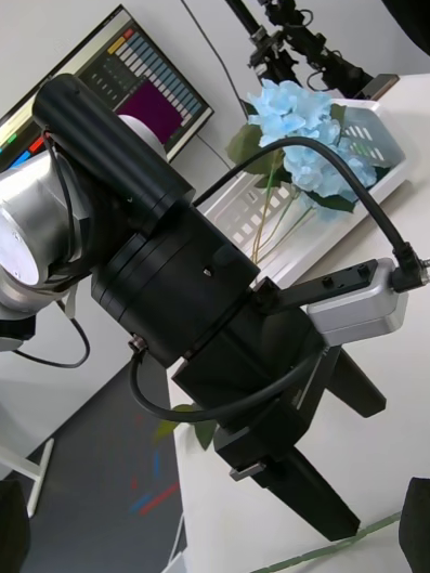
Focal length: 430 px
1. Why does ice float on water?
Ice floats because it is less dense than liquid water.
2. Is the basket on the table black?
No, the basket on the table is white.
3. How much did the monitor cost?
The photo can't show what the monitor cost.
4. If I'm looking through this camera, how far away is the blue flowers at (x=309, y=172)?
The distance between the lens and the blue flowers at (x=309, y=172) is 0.55 meters.
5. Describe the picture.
A black robot gripper on a silver arm hangs over a white table, with light blue flowers in a white basket and a screen in the background.
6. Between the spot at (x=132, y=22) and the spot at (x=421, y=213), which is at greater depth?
Comparing the spot at (x=421, y=213) and the spot at (x=132, y=22), the more distant object is the spot at (x=132, y=22).
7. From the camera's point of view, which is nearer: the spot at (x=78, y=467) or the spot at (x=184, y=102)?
In this photo, of the spot at (x=78, y=467) and the spot at (x=184, y=102), the one closer to the camera is the spot at (x=184, y=102).
